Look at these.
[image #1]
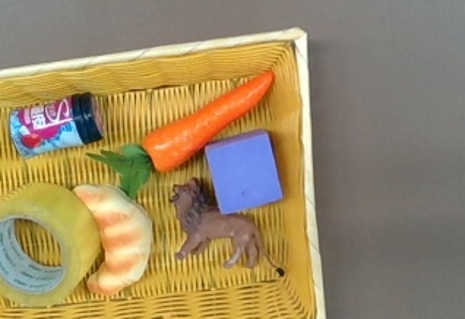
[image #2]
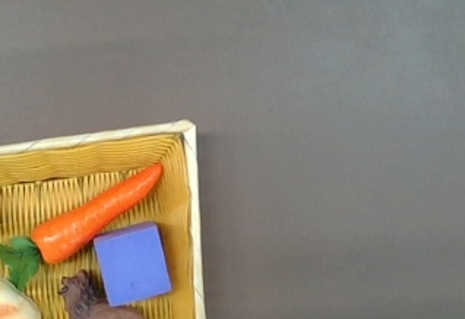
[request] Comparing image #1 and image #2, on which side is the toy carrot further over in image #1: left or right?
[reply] right
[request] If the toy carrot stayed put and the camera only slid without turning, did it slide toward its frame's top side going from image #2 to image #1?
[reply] no
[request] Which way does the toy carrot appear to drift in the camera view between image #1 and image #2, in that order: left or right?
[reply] left
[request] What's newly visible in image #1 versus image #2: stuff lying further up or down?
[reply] down
